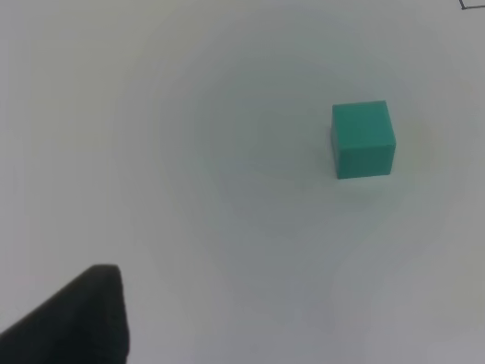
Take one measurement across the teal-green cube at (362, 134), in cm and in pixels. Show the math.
Physical size ~ 5.6 cm
Endpoints: (360, 102), (366, 176)
Size in pixels = sqrt((366 - 360)**2 + (176 - 102)**2) = 74 px
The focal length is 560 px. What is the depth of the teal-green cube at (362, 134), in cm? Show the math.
Depth = focal length * physical size / size in pixels = 560 * 5.6 / 74 = 42.4 cm
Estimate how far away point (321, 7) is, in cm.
53.5
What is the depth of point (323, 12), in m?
0.53
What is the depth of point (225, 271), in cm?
38.3
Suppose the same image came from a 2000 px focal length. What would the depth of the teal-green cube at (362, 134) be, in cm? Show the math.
Depth = focal length * physical size / size in pixels = 2000 * 5.6 / 74 = 151.4 cm
